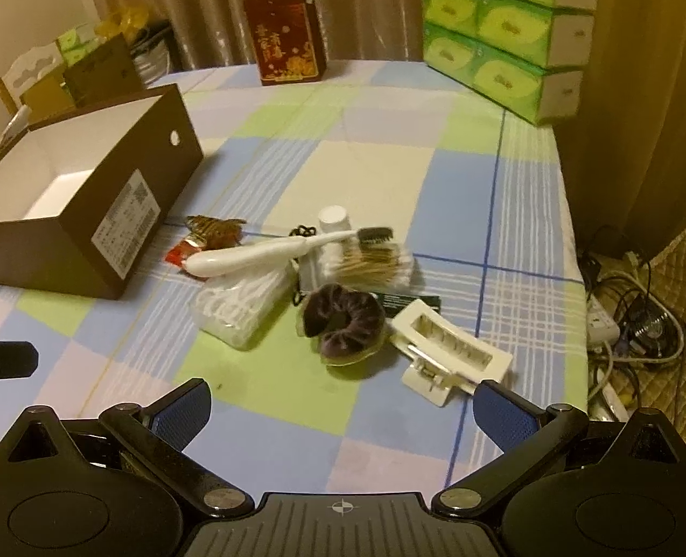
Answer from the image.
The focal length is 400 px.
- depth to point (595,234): 29.9 inches
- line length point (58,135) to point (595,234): 41.2 inches
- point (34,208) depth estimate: 20.0 inches
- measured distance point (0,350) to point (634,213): 38.7 inches
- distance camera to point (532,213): 14.3 inches
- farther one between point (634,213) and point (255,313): point (634,213)
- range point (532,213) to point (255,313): 10.9 inches
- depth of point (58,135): 19.2 inches
